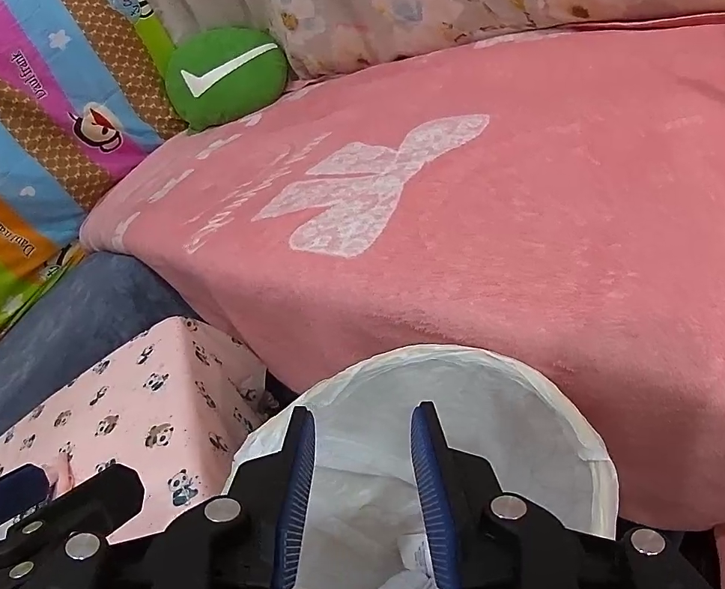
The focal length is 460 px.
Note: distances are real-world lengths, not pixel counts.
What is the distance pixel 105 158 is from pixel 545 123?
108.9cm

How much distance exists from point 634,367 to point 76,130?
4.121ft

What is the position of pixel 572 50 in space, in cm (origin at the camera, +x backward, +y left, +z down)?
(-58.4, -31.8, -37.3)

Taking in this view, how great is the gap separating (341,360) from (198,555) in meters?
0.372

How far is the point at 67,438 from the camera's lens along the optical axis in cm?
44.8

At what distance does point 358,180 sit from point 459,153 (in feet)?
0.387

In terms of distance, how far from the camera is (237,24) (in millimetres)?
1147

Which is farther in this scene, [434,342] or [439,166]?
[439,166]

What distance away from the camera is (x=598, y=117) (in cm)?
41.0

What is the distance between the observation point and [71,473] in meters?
0.396

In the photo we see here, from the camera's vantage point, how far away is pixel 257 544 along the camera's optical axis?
2.81 inches

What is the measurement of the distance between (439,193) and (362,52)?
0.795 m

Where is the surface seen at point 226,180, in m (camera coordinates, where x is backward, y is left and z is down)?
(-0.752, 0.231, -0.195)

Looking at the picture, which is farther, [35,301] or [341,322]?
[35,301]

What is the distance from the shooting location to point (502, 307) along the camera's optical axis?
11.42 inches

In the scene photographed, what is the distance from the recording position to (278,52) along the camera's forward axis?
1.145 m

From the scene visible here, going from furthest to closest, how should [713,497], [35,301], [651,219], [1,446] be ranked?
[35,301] → [1,446] → [651,219] → [713,497]

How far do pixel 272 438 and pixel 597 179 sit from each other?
0.322m

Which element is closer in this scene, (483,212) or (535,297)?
(535,297)

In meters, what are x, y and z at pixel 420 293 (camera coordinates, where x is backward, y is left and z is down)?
(-0.333, -0.042, -0.001)

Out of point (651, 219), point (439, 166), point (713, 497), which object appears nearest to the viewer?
point (713, 497)

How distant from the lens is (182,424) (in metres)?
0.391

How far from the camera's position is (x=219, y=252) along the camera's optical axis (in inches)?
20.92
